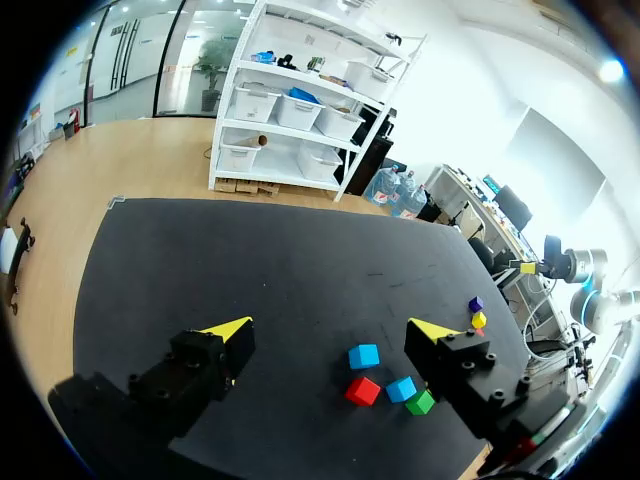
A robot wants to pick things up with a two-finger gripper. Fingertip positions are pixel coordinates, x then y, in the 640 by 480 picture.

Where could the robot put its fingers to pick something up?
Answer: [[338, 407], [377, 378]]

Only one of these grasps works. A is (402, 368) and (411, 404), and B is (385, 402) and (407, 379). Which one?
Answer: B

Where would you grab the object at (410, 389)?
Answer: [[394, 376], [402, 403]]

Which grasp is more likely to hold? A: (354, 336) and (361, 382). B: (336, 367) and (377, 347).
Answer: B

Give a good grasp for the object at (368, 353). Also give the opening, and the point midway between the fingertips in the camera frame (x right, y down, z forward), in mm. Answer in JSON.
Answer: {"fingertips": [[339, 339], [381, 374]], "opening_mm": 86, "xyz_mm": [45, 163, 269]}

